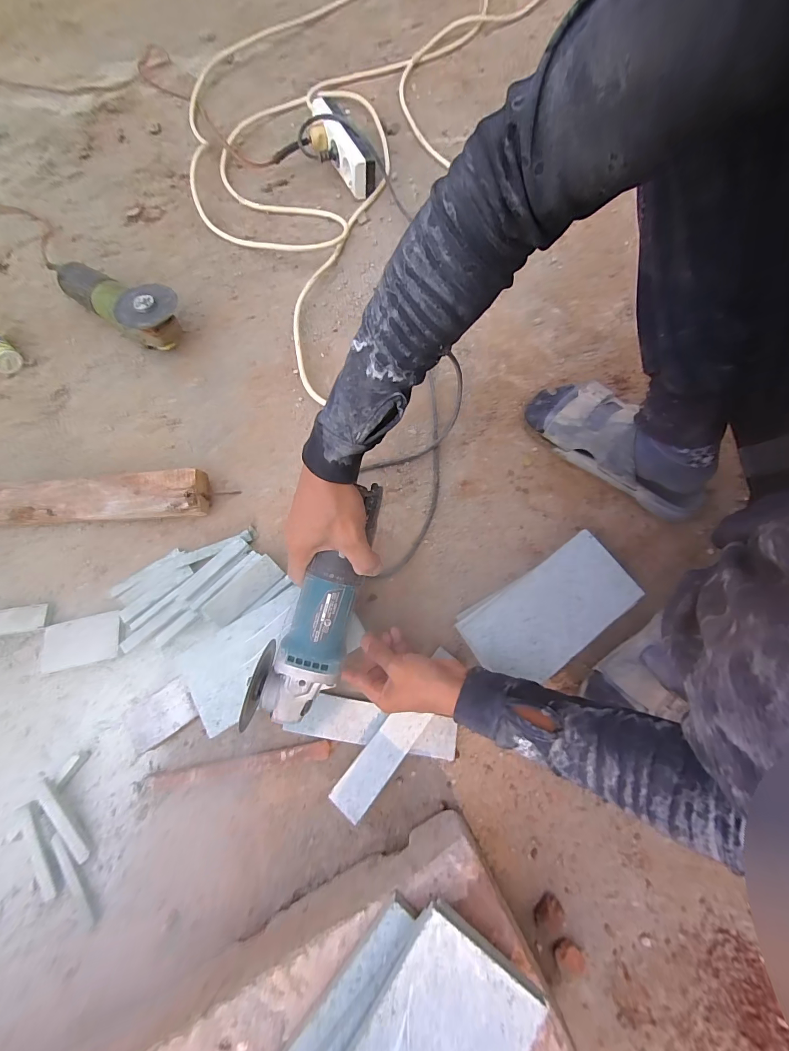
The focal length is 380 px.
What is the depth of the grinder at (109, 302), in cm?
61.5
